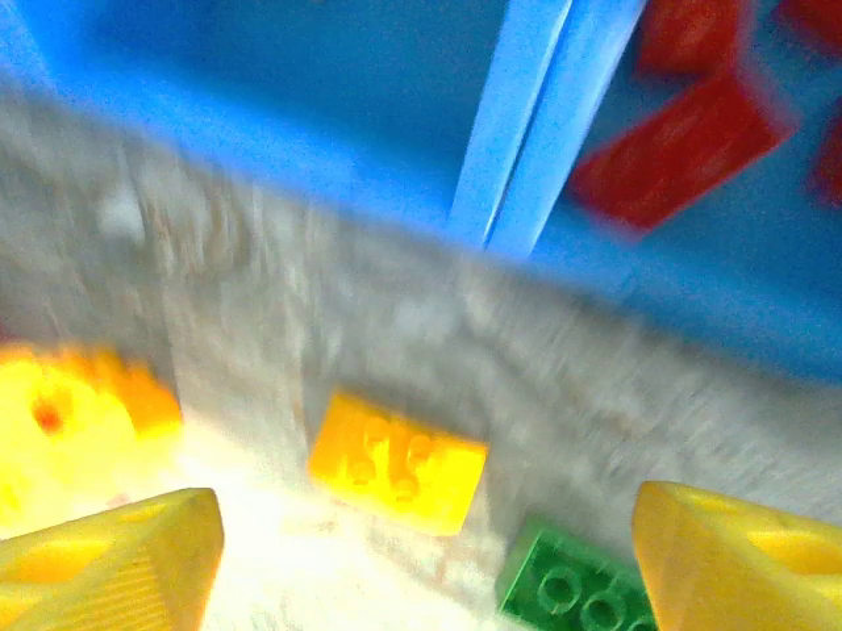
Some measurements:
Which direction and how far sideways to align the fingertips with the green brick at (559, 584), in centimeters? I'd say 4.7 cm to the right.
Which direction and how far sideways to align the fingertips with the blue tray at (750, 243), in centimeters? I'd say 12.1 cm to the right.
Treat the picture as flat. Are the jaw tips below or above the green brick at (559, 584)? In the picture, the jaw tips are above the green brick at (559, 584).
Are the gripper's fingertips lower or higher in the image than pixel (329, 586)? The gripper's fingertips are higher in the image.
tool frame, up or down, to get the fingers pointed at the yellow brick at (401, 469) It's down.
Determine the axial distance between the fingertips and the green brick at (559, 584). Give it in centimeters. Approximately 5.1 cm.
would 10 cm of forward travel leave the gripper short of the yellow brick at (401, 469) no
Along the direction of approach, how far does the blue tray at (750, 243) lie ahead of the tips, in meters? Still 0.113 m.
